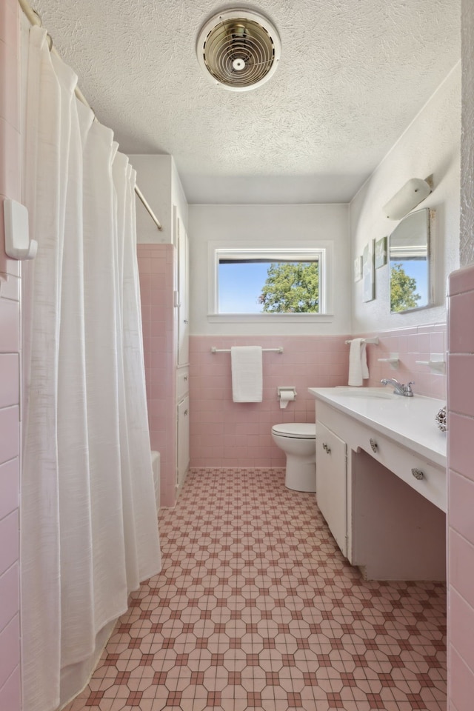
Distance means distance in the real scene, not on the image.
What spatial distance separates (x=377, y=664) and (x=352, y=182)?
2.79 meters

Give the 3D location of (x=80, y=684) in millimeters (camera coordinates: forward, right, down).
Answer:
(998, -468, 983)

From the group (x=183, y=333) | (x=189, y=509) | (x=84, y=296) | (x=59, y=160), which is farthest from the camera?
(x=183, y=333)

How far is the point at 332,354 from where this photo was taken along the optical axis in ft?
9.61

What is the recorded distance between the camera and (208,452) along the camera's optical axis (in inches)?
114

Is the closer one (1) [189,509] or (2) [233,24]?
(2) [233,24]

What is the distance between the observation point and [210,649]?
1.14 m

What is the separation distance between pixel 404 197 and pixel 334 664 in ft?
6.73

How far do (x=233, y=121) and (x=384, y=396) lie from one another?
5.71ft

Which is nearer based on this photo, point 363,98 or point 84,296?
point 84,296

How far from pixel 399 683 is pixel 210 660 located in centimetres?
59

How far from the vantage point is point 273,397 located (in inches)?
115

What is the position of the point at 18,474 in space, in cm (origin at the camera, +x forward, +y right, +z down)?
(62, -40, 22)

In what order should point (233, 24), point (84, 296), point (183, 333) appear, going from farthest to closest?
point (183, 333) > point (233, 24) > point (84, 296)

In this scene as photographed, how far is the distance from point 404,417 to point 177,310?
63.4 inches

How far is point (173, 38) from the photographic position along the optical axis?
137 cm

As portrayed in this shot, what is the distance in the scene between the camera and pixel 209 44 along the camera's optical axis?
139cm

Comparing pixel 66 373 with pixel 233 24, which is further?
pixel 233 24

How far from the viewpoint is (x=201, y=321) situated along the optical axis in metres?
2.96

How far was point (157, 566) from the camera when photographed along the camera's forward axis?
54.7 inches

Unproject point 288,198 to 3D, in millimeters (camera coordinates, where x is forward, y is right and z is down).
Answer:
(2826, 436, -1326)

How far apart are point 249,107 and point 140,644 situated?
7.87ft

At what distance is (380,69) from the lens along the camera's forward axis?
4.94ft
